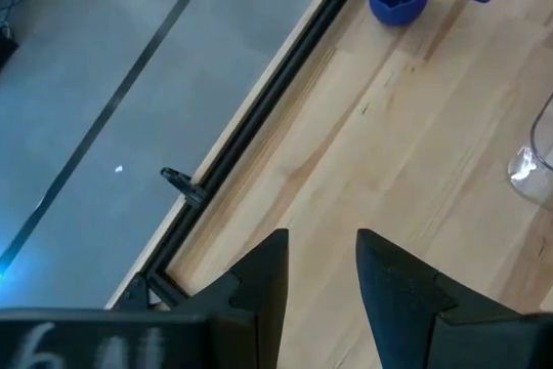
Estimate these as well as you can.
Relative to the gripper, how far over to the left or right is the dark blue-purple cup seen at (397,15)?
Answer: 10.9 centimeters right.
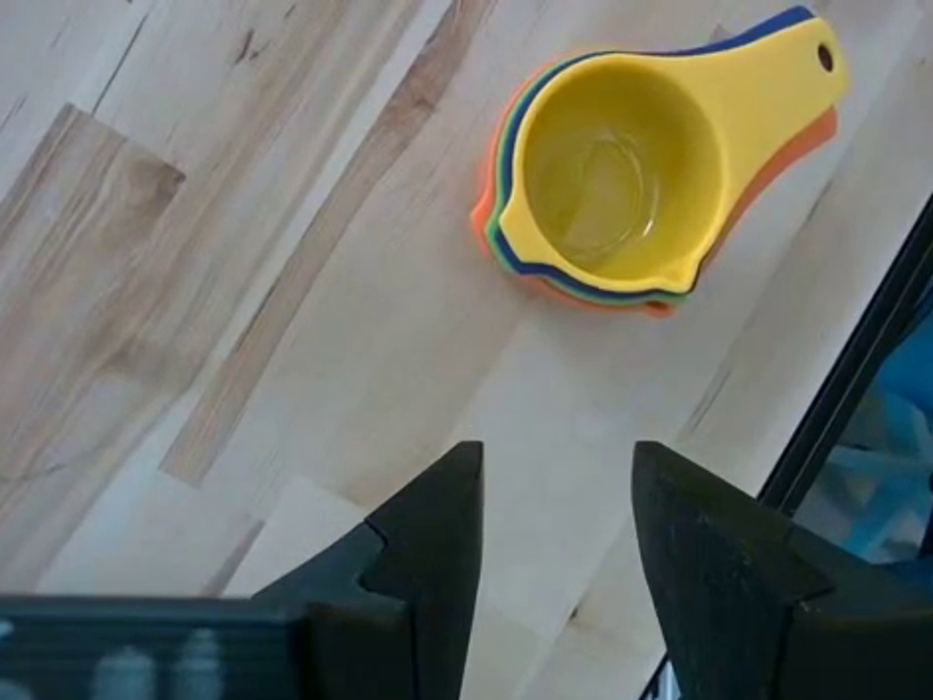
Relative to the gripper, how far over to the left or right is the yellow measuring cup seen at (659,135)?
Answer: 4.0 centimeters right.
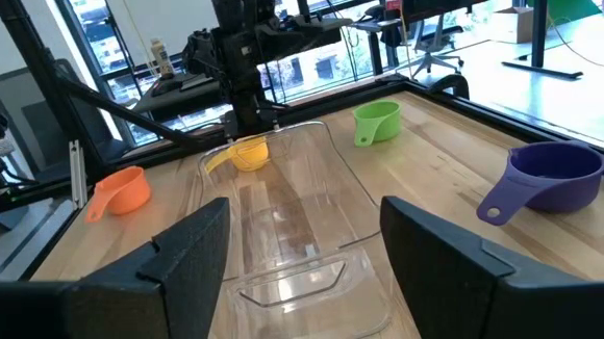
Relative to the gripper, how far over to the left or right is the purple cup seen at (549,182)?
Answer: 24.1 centimeters right.
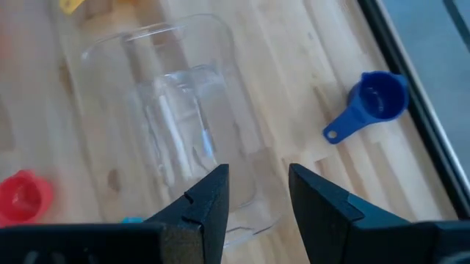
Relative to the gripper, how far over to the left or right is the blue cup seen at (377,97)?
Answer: 21.2 centimeters right.
